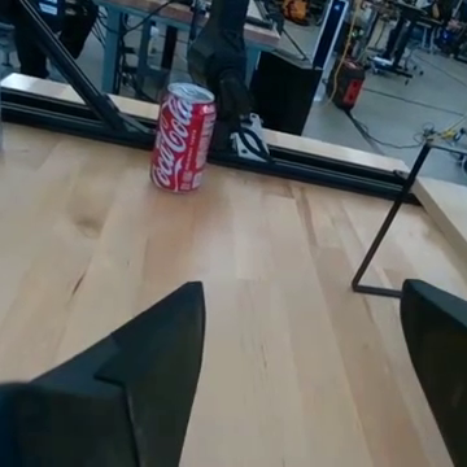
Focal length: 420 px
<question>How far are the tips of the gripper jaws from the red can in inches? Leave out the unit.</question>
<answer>16.5</answer>
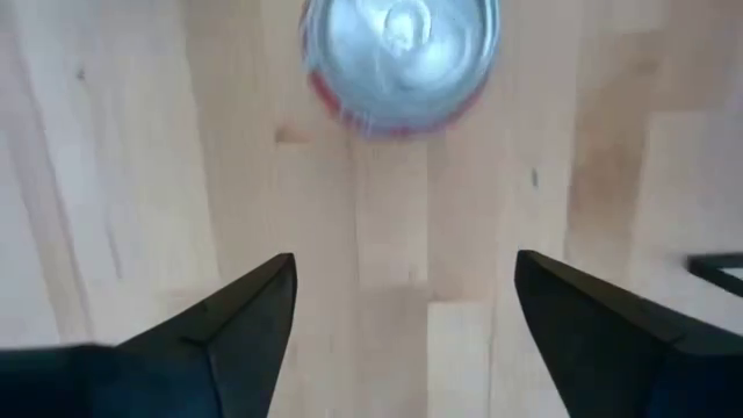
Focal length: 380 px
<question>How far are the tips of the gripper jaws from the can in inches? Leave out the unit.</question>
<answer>6.0</answer>
